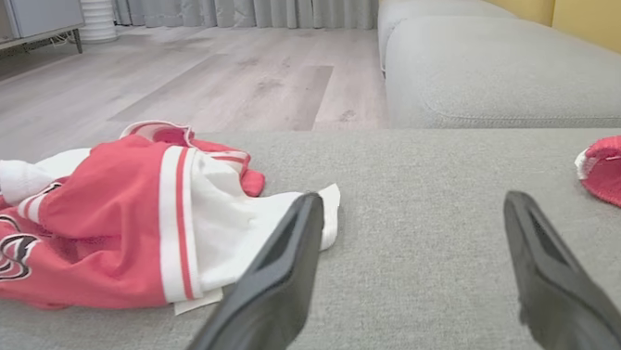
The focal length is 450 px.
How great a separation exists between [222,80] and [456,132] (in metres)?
1.961

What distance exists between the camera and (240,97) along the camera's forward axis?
2.026 m

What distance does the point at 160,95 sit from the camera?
2.091 meters

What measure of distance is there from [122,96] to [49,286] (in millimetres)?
1987

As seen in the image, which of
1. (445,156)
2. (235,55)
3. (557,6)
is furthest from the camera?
(235,55)

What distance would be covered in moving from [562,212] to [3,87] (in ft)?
8.380

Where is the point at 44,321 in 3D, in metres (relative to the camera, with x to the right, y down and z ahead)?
(-0.141, 0.079, 0.276)

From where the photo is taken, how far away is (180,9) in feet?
12.748

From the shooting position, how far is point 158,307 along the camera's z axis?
270 mm

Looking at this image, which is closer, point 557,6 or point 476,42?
point 476,42

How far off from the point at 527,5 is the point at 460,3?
392 millimetres

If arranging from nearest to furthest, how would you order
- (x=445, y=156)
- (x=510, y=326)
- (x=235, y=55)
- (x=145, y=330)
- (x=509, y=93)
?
(x=510, y=326) < (x=145, y=330) < (x=445, y=156) < (x=509, y=93) < (x=235, y=55)

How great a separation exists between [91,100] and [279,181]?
6.273 feet

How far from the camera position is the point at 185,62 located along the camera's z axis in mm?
2668

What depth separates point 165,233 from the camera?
0.872 feet

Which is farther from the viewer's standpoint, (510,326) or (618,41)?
(618,41)

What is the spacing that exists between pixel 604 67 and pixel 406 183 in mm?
701

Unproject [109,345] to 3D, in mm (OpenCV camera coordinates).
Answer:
(-99, 86, 253)

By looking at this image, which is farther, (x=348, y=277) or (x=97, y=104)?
(x=97, y=104)

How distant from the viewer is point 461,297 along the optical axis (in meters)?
0.243

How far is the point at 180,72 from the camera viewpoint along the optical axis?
246.5 centimetres

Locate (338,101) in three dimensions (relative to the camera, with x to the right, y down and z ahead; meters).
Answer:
(0.120, -0.303, 1.895)

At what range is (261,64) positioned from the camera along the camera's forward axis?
8.505 ft
